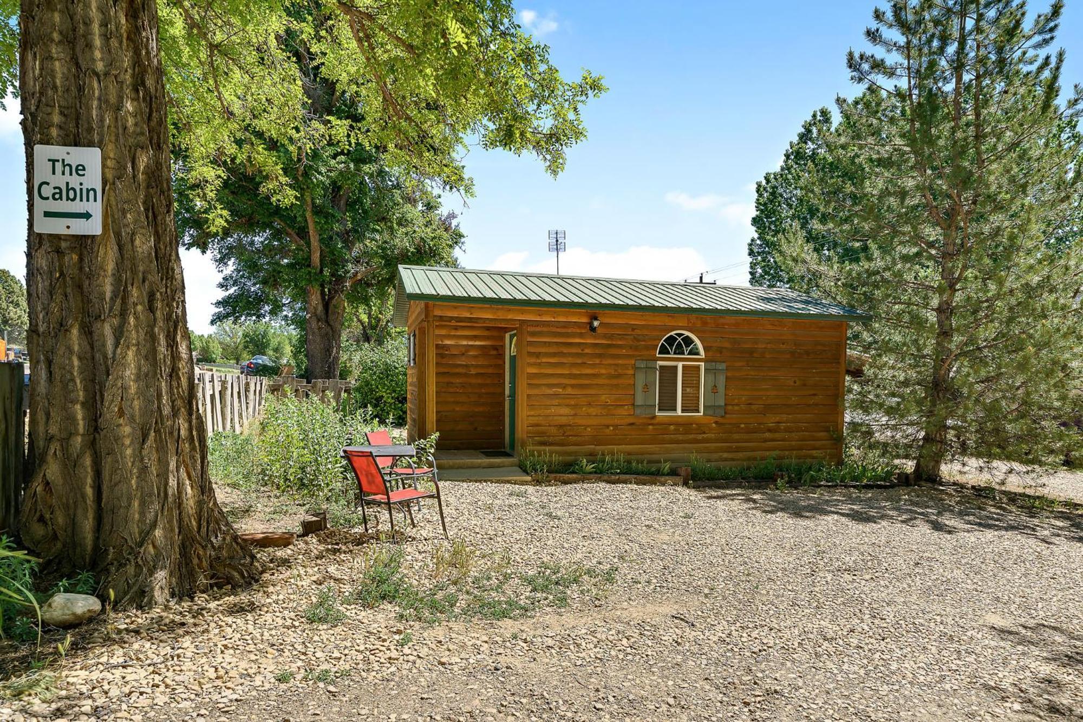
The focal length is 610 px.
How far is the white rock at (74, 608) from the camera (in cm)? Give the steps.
Opposite edges: (41, 610), (100, 610)
Actual size ≈ 31.2 cm
Size in pixels = 100 − 41 = 59 px
Depth = focal length × actual size ÷ size in pixels = 610 × 31.2 ÷ 59 = 322.6 cm
